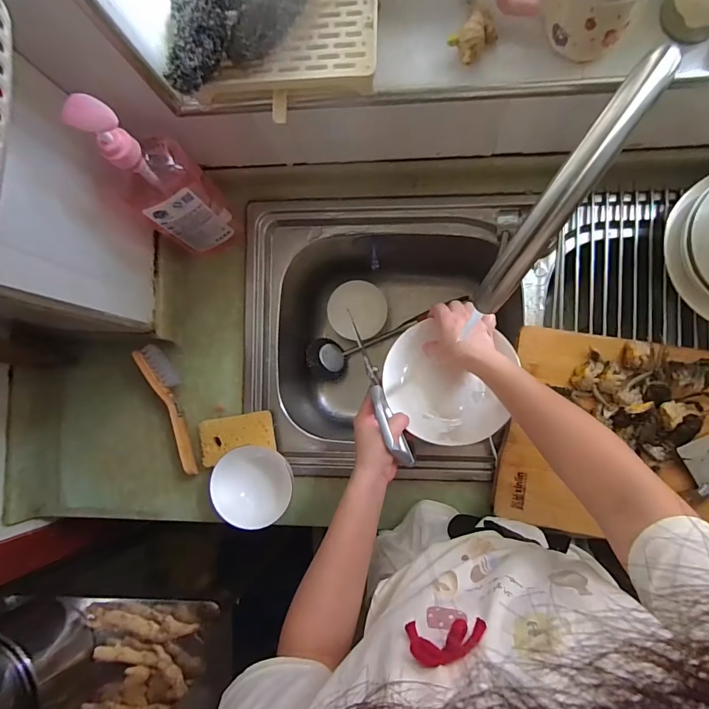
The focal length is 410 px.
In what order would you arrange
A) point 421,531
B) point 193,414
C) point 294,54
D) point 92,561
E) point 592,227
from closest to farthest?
point 294,54
point 421,531
point 592,227
point 193,414
point 92,561

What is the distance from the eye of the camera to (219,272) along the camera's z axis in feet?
2.230

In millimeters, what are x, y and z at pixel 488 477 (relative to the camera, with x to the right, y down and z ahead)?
(201, 185, 582)

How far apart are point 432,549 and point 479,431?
157 mm

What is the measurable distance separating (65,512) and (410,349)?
2.098ft

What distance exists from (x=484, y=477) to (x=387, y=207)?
1.455 ft

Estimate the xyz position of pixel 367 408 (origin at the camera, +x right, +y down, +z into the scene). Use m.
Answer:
(0.017, 0.070, 0.507)

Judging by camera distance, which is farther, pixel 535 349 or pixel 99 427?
pixel 99 427

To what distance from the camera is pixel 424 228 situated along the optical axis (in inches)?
26.32

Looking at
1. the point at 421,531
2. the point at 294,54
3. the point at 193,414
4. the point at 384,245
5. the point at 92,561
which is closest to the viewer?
the point at 294,54

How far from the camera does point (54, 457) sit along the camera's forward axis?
2.337ft

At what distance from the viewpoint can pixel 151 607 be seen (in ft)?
2.190

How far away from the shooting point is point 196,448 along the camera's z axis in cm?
64.4

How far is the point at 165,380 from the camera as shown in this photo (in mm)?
657

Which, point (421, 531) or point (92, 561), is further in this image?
point (92, 561)

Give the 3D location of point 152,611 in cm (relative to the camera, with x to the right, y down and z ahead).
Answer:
(-32.6, 42.0, 65.9)

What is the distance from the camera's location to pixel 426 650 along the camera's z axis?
0.252 meters

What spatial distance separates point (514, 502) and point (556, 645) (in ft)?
1.017

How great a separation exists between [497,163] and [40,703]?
1.016 meters

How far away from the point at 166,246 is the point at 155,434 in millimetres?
303

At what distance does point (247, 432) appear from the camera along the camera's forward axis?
627 mm

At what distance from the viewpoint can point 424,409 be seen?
21.45 inches

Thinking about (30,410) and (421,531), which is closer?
(421,531)
